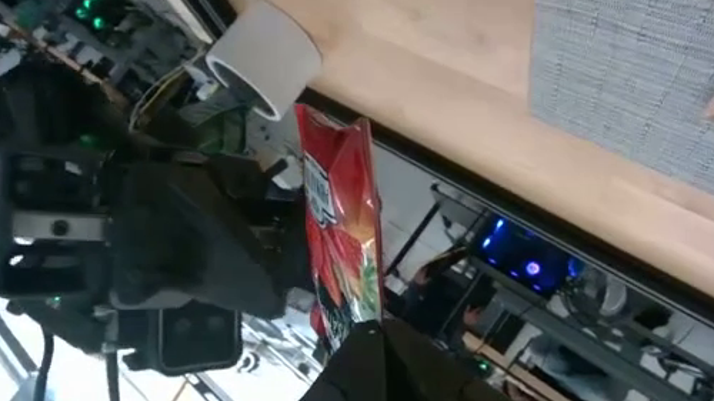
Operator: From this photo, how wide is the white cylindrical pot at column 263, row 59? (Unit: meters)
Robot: around 0.090 m
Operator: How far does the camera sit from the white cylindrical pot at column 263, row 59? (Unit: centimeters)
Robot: around 43.1 cm
